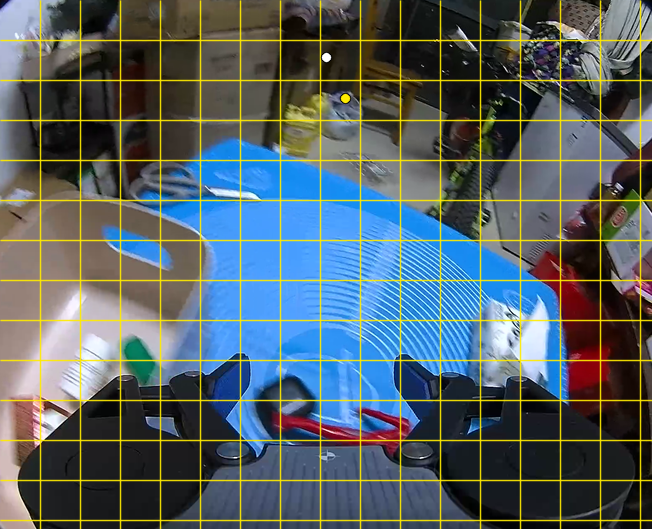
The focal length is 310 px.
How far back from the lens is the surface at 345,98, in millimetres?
Approx. 1577 millimeters.

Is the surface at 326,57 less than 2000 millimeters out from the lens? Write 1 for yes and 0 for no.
1

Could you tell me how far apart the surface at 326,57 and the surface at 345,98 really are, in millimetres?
Approx. 269 millimeters.

